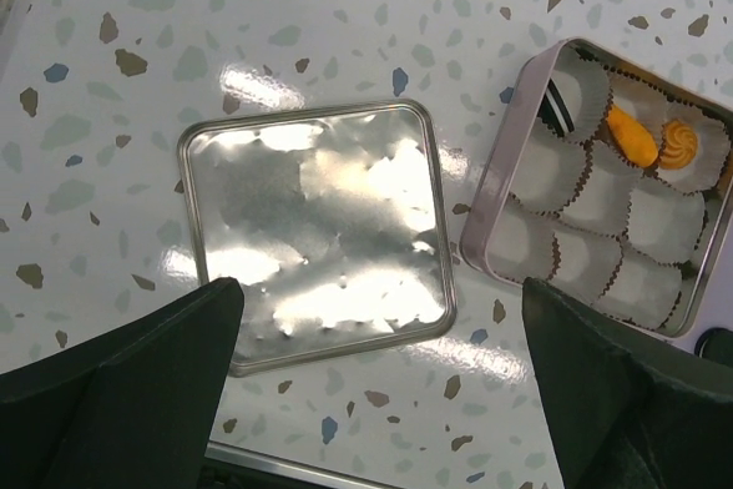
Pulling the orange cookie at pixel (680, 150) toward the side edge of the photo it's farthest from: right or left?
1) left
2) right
1) left
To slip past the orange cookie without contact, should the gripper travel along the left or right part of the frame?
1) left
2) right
1) left
